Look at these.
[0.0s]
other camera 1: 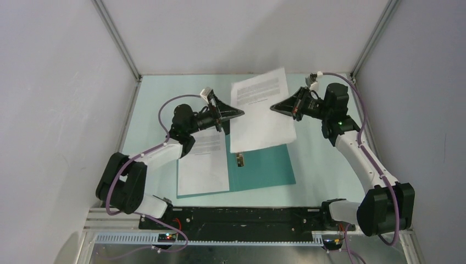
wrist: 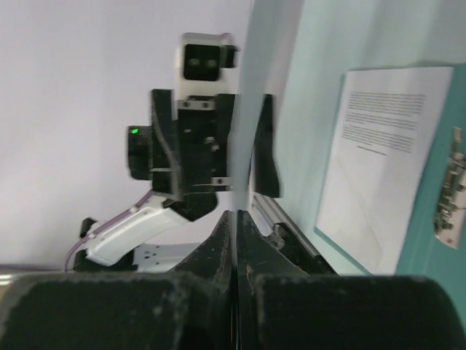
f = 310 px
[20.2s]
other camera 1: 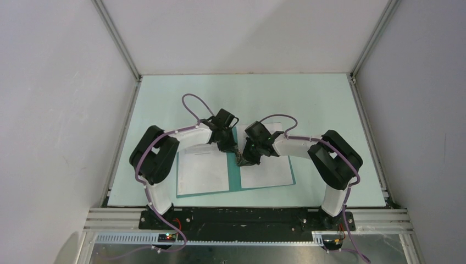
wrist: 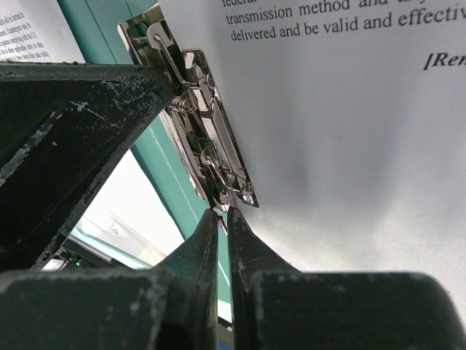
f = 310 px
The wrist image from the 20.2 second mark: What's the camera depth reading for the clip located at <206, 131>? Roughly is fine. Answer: Around 12 cm
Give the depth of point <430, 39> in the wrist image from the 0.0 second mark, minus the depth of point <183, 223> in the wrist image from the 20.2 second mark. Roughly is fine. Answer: 20 cm
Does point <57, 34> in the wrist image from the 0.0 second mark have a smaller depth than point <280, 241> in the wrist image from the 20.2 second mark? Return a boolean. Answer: False
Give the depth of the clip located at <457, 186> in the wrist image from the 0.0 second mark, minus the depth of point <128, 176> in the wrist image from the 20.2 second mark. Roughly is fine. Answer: 16 cm
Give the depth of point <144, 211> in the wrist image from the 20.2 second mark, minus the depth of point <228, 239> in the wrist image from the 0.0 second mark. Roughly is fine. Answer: 11 cm
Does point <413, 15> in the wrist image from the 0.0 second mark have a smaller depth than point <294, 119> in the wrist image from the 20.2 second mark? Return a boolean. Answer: False
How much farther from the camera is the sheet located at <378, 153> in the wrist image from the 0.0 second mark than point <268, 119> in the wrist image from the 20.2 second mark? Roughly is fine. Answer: 37 cm
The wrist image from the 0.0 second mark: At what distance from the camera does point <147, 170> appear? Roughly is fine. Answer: Around 40 cm
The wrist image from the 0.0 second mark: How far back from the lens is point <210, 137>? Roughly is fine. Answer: Around 33 cm
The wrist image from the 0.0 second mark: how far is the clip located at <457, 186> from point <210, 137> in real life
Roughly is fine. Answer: Around 28 cm
